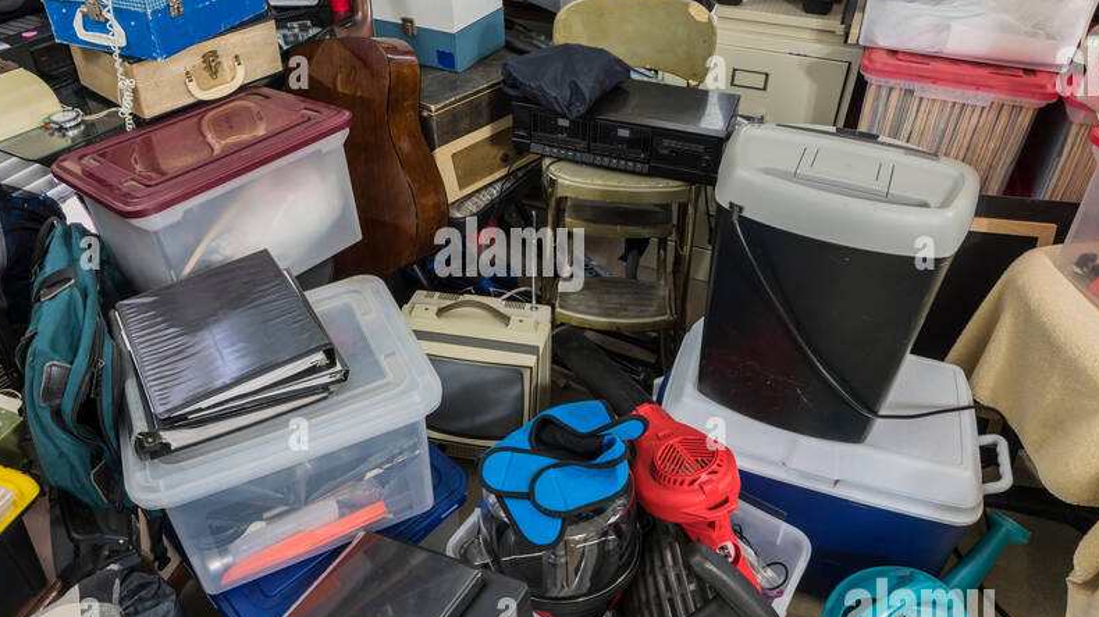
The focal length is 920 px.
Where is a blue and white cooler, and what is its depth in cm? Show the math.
Location: (860, 475)
Endpoints: (661, 403), (1002, 491)
Span in pixels = √((1002 − 661)² + (491 − 403)²) = 352 px
Actual span ≈ 55.3 cm
Depth = focal length × actual span / span in pixels = 920 × 55.3 / 352 = 144.5 cm
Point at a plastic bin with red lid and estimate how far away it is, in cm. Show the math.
Location: (221, 186)
Endpoints: (59, 179), (345, 173)
Span in pixels = √((345 − 59)² + (179 − 173)²) = 286 px
Actual span ≈ 48.0 cm
Depth = focal length × actual span / span in pixels = 920 × 48.0 / 286 = 154.4 cm
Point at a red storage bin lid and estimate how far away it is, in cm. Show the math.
Location: (196, 150)
Endpoints: (59, 179), (345, 111)
Span in pixels = √((345 − 59)² + (179 − 111)²) = 294 px
Actual span ≈ 48.2 cm
Depth = focal length × actual span / span in pixels = 920 × 48.2 / 294 = 150.8 cm
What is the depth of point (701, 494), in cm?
123.3
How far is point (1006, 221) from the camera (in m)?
1.662
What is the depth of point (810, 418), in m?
1.439
